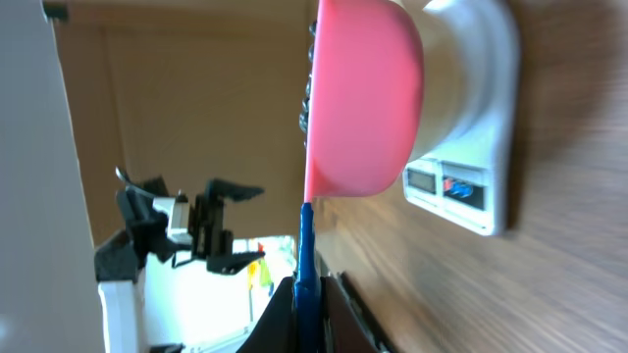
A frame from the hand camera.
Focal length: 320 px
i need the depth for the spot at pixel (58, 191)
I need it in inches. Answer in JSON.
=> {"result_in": 86.8}
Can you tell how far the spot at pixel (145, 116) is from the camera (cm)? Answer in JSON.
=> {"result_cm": 96.3}
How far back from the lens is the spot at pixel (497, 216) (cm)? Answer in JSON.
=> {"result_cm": 27.2}
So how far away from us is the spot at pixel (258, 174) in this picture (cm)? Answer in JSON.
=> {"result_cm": 106.0}
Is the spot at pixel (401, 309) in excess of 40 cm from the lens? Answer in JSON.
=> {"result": true}
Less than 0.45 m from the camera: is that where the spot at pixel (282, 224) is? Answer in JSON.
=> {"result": false}
